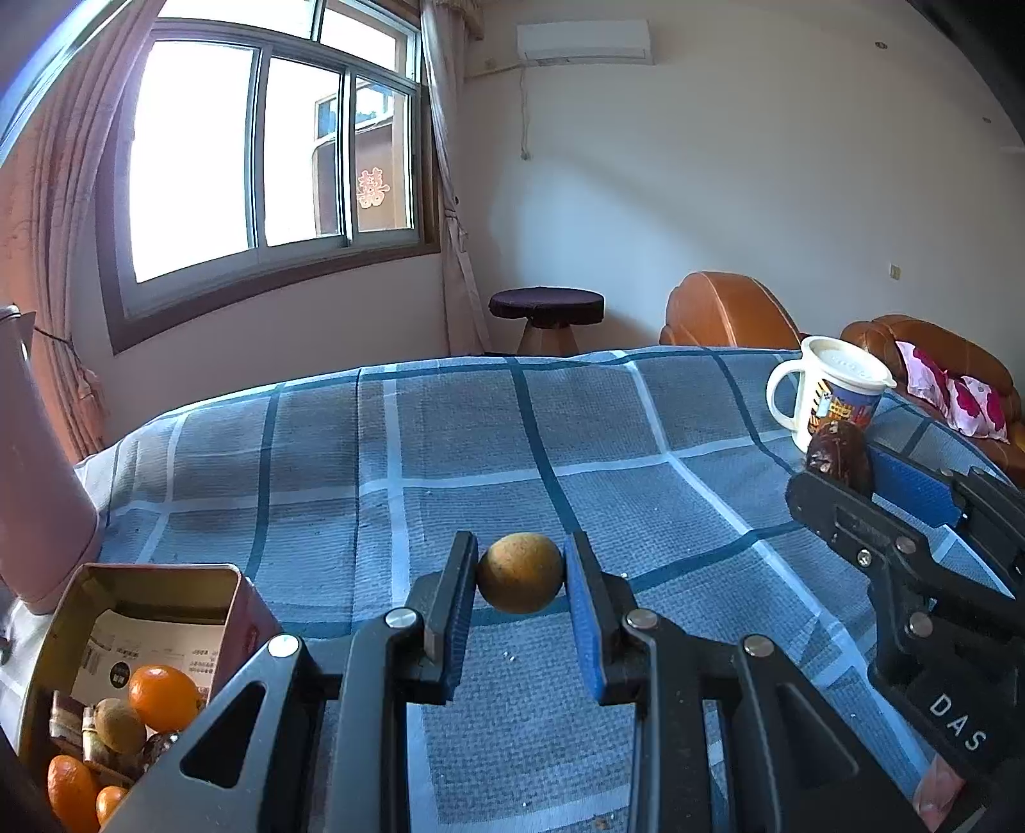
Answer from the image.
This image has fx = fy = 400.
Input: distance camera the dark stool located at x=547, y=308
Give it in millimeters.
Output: From the viewpoint of this photo, the dark stool located at x=547, y=308 is 1911 mm away.
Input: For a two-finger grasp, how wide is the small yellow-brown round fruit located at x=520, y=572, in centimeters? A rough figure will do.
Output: The span of the small yellow-brown round fruit located at x=520, y=572 from edge to edge is 3 cm.
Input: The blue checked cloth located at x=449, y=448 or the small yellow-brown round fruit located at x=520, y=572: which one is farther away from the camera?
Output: Comparing how far the blue checked cloth located at x=449, y=448 and the small yellow-brown round fruit located at x=520, y=572 are from the camera, the farther is the blue checked cloth.
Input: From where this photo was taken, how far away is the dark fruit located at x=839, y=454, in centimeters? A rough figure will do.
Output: The dark fruit located at x=839, y=454 appears at a camera distance of 10 cm.
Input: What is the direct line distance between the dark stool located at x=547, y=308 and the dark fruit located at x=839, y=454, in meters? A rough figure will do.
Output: A straight line from the dark stool located at x=547, y=308 to the dark fruit located at x=839, y=454 would be 1.94 m long.
